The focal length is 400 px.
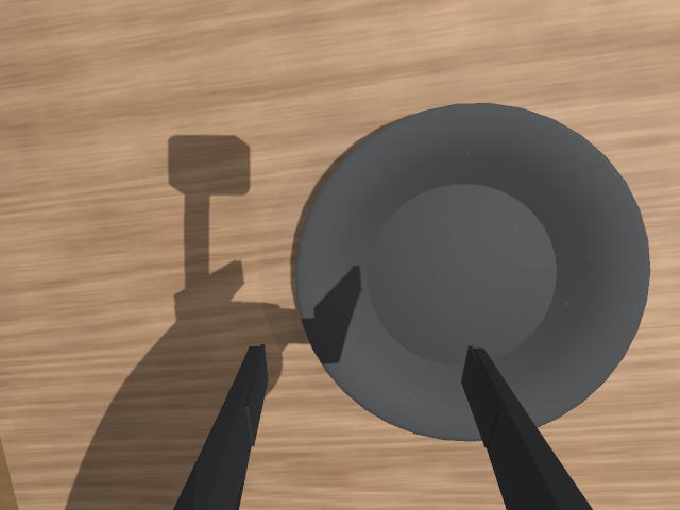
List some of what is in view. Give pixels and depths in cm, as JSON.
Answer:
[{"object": "plate", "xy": [472, 267], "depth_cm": 25.9}]

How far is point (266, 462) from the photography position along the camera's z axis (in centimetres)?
30.0

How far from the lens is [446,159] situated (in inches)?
9.63

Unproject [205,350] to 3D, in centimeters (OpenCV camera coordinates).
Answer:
(-9.8, 6.9, 29.1)

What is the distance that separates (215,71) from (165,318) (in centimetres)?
17.5

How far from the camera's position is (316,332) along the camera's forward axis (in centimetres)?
26.0

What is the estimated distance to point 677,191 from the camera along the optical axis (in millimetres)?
244

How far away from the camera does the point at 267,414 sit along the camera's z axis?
0.29m

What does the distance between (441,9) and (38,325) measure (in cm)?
35.8

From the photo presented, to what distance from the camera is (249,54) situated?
0.839 ft

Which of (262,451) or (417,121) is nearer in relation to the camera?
(417,121)

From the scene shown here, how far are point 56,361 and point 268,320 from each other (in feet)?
0.56

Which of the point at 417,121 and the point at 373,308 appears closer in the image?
the point at 417,121

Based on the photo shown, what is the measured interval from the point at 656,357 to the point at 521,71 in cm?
20.4

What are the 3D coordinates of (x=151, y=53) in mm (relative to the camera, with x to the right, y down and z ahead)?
(-124, -132, 261)

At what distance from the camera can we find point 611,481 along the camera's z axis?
0.28 meters

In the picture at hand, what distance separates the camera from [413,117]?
0.23 m

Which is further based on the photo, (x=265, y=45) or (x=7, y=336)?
(x=7, y=336)
